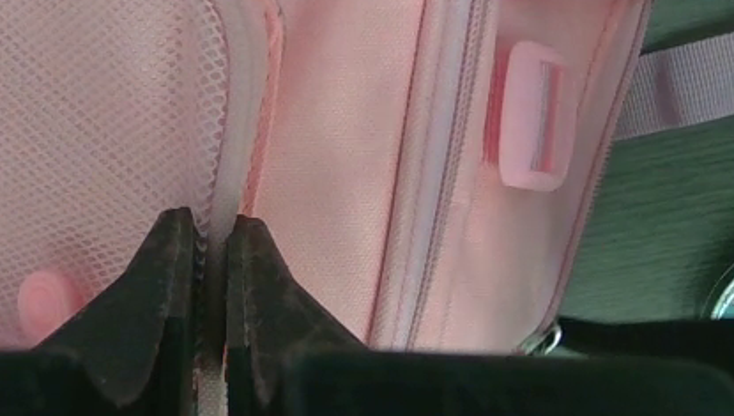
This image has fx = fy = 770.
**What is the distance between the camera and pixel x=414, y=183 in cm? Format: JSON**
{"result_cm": 16.7}

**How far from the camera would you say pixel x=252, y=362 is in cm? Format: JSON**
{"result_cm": 7.6}

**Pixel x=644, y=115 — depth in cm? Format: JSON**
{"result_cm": 28.4}

